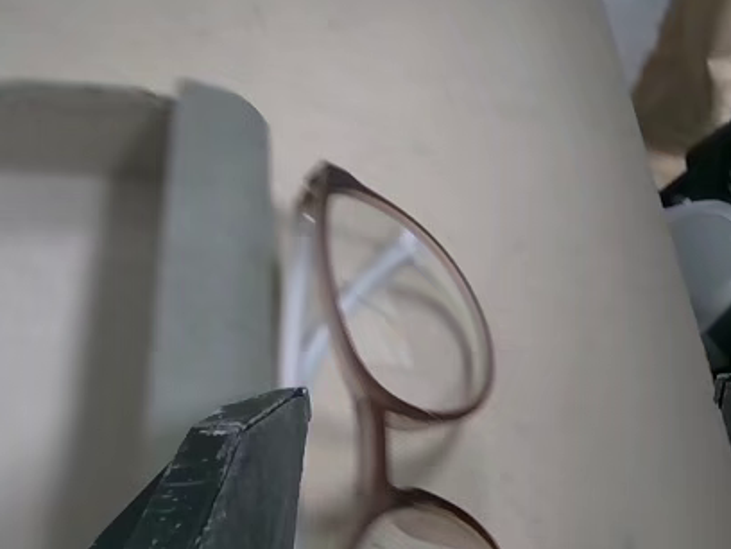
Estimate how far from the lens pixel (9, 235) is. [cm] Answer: 14.9 centimetres
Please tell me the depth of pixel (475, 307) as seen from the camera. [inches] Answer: 6.1 inches
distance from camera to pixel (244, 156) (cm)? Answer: 14.8 centimetres
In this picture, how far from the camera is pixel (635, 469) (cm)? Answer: 14.2 centimetres
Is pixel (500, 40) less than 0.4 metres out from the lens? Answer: yes
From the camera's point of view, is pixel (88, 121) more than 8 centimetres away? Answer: yes
